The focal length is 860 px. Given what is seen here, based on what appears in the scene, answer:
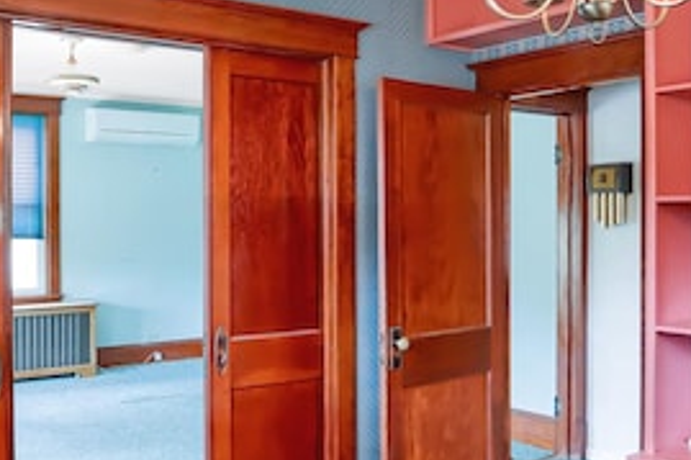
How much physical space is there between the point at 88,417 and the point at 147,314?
2383mm

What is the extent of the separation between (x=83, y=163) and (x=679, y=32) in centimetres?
627

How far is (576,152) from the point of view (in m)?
5.22

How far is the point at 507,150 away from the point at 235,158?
1454 mm

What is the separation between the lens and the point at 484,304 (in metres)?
4.27

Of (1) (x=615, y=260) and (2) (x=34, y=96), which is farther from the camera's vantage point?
(2) (x=34, y=96)

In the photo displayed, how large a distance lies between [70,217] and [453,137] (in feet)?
17.2

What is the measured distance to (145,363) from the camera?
8.66m

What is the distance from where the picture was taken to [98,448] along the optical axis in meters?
5.55

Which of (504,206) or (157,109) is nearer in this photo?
(504,206)

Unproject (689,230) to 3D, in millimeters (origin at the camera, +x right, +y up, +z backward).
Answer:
(1392, -1, -3489)

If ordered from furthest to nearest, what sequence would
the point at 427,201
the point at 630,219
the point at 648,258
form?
the point at 630,219, the point at 427,201, the point at 648,258

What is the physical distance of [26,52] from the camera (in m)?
6.38

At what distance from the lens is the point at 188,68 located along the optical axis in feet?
22.7

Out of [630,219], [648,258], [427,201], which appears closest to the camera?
[648,258]

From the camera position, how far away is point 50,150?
8.11 metres

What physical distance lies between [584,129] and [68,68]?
4.06m

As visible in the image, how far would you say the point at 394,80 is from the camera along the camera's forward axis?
382 centimetres

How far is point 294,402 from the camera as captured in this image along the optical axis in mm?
3998

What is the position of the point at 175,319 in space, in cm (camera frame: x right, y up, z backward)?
(-175, -93, -890)

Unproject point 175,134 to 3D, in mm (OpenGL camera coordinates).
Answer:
(-1714, 958, -8721)

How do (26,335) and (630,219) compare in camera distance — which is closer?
(630,219)

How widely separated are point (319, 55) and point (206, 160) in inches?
29.8
